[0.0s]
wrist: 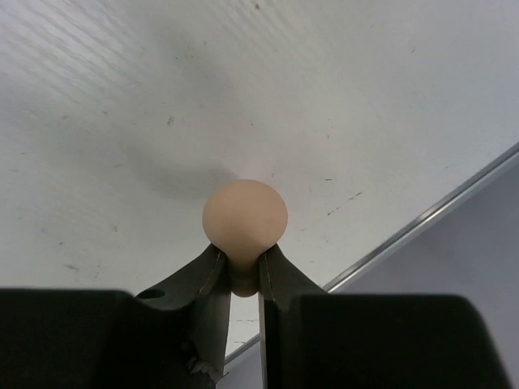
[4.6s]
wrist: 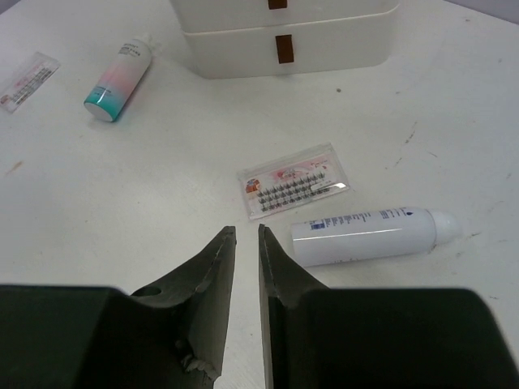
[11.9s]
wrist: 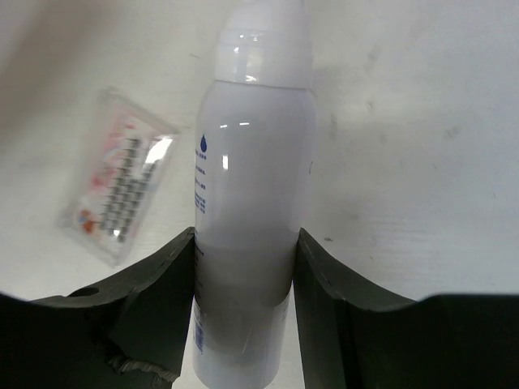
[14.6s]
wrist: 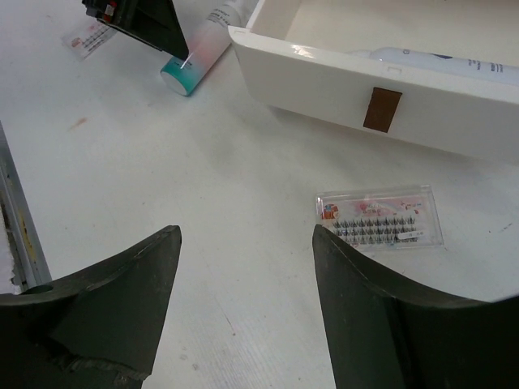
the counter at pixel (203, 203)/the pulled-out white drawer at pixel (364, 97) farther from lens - The counter.
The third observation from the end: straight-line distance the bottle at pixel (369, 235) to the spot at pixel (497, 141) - 19.9 cm.
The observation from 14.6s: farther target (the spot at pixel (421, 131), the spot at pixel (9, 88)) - The spot at pixel (9, 88).
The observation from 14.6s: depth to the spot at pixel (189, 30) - 47.1 cm.
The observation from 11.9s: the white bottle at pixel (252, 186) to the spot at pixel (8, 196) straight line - 27.8 cm.
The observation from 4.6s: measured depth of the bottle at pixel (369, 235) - 28.9 cm.
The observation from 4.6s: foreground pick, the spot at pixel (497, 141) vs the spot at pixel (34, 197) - The spot at pixel (497, 141).
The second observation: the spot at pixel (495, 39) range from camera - 40.7 cm.
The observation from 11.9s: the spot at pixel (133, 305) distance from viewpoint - 6.8 cm.
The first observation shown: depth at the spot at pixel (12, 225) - 15.0 cm.
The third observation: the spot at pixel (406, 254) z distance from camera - 18.7 cm.
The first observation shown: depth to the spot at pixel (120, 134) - 13.5 cm.
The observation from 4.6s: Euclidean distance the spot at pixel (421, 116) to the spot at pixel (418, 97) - 3.0 cm.
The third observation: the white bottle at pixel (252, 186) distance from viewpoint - 10.3 cm.
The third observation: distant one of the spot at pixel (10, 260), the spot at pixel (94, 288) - The spot at pixel (10, 260).
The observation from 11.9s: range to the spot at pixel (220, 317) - 12.5 cm.
